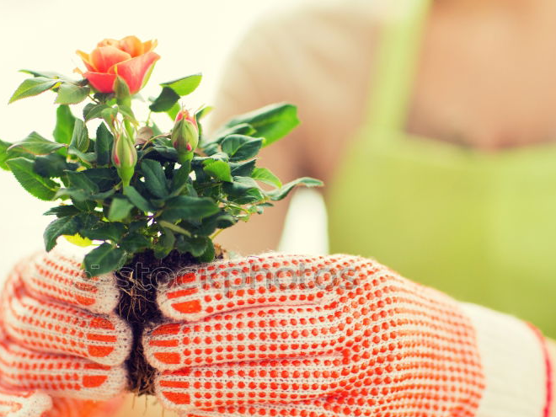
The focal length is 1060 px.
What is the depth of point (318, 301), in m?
0.532
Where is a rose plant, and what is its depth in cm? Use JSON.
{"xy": [140, 170], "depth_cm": 52.3}
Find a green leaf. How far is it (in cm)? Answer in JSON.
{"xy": [269, 121], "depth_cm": 58.9}
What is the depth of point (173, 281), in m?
0.527
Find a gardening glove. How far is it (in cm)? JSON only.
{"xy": [345, 358], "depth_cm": 53.1}
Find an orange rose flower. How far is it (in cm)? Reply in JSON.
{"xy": [120, 63], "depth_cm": 50.5}
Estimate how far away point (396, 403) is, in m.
0.550
